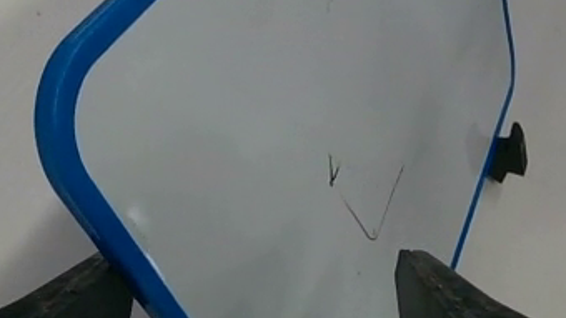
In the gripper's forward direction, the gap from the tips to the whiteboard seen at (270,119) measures 0.04 m.
